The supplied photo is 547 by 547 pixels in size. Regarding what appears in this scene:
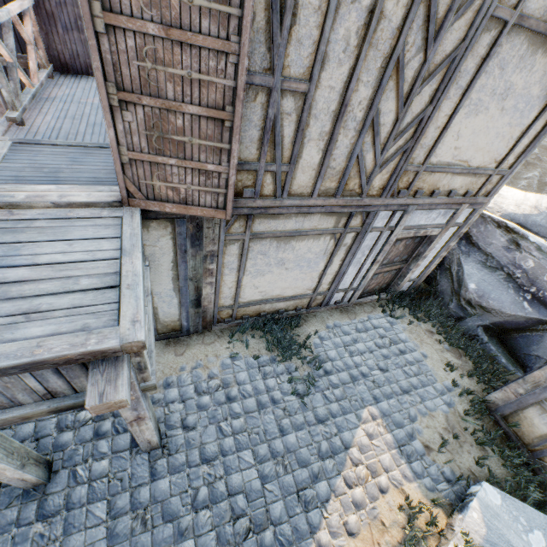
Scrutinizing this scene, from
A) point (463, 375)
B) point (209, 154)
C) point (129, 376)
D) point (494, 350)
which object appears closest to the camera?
point (129, 376)

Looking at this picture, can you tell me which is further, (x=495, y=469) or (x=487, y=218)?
(x=487, y=218)

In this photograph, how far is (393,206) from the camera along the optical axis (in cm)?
471

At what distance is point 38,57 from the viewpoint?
5.09 metres

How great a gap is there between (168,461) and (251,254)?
3351 mm

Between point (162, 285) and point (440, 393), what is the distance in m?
5.90

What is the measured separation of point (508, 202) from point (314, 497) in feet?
28.2

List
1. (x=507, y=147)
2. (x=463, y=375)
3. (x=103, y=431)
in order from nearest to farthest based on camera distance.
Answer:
(x=103, y=431) < (x=507, y=147) < (x=463, y=375)

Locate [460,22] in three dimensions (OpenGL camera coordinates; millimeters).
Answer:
(2016, 2709, -2953)

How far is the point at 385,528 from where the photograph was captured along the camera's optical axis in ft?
13.1

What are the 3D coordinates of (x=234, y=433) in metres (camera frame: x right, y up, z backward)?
(-0.63, -2.61, -4.46)

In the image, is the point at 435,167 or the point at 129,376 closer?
the point at 129,376

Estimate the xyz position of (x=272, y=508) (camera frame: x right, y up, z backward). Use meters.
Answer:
(-0.02, -3.35, -3.91)

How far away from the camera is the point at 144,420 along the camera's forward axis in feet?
10.3

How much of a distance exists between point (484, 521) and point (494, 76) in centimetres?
627

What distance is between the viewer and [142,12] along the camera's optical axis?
1.98 m

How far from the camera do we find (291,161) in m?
3.47

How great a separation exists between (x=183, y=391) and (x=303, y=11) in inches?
208

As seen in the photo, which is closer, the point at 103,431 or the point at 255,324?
the point at 103,431

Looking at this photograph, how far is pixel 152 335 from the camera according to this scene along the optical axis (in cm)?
296

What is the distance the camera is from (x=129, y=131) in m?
2.54

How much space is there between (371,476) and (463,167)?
5.31m

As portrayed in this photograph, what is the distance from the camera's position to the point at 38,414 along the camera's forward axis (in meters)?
2.34
